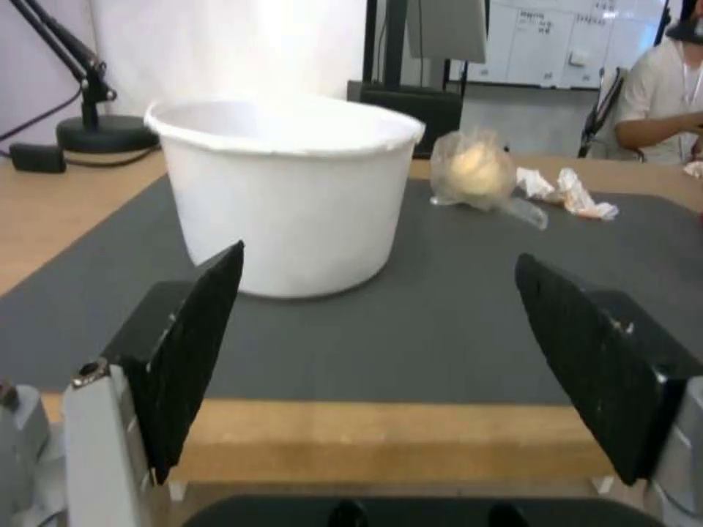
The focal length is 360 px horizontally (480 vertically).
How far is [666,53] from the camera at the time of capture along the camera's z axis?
1.749m

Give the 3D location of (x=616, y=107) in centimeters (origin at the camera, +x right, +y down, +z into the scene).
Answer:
(146.8, -65.4, 194.4)

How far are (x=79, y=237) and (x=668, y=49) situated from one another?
8.031 ft

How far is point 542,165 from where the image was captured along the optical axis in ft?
2.341

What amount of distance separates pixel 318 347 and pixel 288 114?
0.238 metres

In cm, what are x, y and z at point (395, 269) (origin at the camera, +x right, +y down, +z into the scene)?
(4.0, 0.3, 31.6)

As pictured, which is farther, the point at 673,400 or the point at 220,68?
the point at 220,68

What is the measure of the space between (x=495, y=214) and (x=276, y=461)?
36.6 cm

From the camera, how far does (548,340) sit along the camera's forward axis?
112mm

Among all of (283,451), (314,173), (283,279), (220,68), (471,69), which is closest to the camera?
(283,451)

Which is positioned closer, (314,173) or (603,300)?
(603,300)

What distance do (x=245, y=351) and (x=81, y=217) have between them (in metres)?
0.258

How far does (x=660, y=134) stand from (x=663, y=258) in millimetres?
1742

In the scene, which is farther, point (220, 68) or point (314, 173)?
point (220, 68)

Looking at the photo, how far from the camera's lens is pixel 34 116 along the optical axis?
699mm

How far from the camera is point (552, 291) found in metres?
0.109

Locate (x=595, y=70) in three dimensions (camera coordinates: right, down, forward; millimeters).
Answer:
(1893, -1134, 2725)

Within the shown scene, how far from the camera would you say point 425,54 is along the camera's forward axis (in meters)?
1.908

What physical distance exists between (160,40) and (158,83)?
0.063 metres

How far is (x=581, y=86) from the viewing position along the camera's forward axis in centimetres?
274.7

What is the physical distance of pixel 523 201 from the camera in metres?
0.452

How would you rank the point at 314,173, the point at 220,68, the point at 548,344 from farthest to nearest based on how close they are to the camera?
the point at 220,68
the point at 314,173
the point at 548,344

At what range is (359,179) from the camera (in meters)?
0.231
